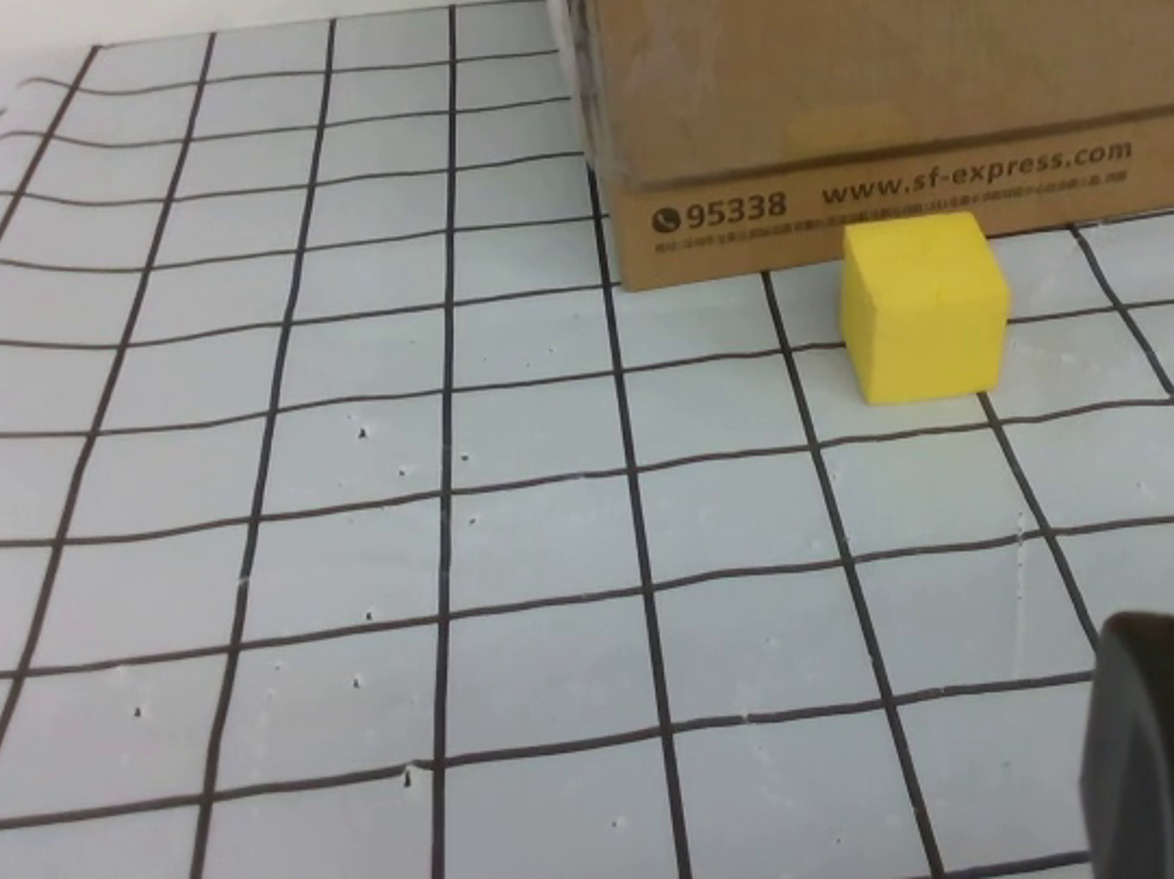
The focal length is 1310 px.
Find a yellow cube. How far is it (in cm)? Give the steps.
Location: (923, 302)
Edge pixels: (914, 218), (935, 397)
Size in pixels = √((935 − 914)² + (397 − 218)²) = 180 px
Physical size ≈ 5.1 cm
Distance = focal length × physical size / size in pixels = 1310 × 5.1 / 180 = 37.1 cm
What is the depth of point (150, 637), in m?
0.33
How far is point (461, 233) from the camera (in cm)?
45.3
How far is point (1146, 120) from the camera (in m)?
0.40
